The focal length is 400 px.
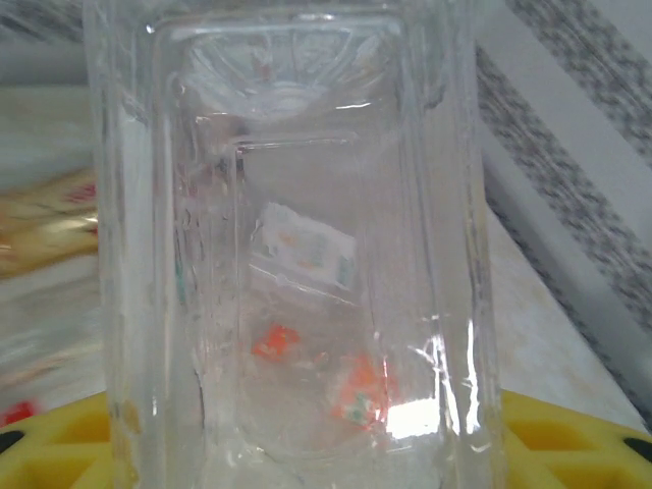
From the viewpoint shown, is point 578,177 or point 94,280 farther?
point 578,177

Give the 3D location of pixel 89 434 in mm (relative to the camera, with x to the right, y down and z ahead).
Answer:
(-42, 34, 72)

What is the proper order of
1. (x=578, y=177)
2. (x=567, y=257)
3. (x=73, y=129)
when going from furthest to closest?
(x=567, y=257) → (x=578, y=177) → (x=73, y=129)

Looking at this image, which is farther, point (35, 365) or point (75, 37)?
point (75, 37)

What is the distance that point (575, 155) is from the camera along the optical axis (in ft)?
1.886

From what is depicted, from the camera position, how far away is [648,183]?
1.705 feet

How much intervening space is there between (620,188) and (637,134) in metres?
0.072

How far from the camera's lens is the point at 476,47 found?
639 mm

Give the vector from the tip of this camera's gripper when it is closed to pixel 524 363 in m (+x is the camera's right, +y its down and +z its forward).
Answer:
(0.248, 0.106, 0.390)

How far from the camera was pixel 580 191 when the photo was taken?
582 mm

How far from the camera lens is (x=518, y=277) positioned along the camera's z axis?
0.561m

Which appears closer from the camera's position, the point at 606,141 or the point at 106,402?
the point at 106,402

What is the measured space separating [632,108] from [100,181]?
62.0cm

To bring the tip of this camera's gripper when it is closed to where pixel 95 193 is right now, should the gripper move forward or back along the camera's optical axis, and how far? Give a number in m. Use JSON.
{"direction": "forward", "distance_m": 0.189}

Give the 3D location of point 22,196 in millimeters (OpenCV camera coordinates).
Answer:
(-195, -34, 261)

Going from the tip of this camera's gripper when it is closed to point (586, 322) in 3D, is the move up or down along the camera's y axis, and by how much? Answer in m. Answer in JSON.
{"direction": "down", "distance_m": 0.083}

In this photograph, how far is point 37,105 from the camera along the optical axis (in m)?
0.368

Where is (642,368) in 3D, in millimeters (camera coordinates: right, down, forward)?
(473, 176, 580)

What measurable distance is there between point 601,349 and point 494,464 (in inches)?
27.25

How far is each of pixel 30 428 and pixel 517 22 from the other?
0.720 metres

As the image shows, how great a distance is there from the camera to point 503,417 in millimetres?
72

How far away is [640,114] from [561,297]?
0.286 meters

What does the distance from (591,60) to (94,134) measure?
61.5 centimetres

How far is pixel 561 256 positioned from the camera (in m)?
0.625

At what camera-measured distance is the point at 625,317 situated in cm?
58.0

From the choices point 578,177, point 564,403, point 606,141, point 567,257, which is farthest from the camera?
point 567,257

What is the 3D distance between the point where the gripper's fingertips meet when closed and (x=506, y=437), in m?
0.041
